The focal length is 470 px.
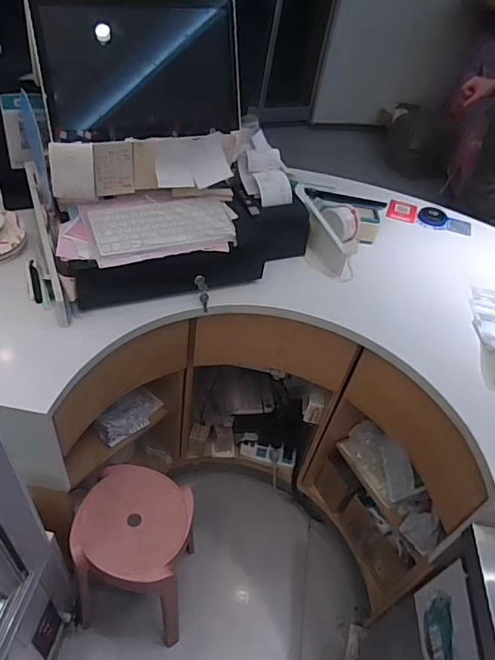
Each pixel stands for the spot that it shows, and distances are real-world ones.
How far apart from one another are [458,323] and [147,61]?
0.828 m

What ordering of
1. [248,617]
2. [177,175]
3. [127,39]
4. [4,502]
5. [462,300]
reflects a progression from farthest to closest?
[248,617] → [462,300] → [177,175] → [127,39] → [4,502]

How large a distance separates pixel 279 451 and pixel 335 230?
2.472ft

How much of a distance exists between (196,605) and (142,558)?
0.444m

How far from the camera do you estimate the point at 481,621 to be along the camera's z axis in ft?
2.260

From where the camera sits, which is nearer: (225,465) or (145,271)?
(145,271)

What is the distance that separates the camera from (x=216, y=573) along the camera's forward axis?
138.6 cm

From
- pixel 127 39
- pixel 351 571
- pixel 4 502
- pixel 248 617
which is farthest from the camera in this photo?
pixel 351 571

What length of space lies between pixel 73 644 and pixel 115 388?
0.732 meters

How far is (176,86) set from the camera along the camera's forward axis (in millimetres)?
916

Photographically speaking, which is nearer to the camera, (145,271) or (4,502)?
(4,502)

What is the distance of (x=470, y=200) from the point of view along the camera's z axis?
1.644 metres

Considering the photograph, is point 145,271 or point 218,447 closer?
point 145,271

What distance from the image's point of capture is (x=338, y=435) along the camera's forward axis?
4.289 feet

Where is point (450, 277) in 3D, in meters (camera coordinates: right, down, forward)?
(0.496, -0.128, 1.206)

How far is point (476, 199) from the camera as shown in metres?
1.616

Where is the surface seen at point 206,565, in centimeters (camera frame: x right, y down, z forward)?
(-12.7, 72.1, 139.9)

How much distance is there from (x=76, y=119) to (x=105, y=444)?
802mm

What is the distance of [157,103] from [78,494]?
91.3 cm

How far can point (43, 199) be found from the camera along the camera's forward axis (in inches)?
41.42

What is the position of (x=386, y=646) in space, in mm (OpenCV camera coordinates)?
(343, 788, 1168)

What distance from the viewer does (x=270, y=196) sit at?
3.641ft

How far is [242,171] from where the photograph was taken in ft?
3.687
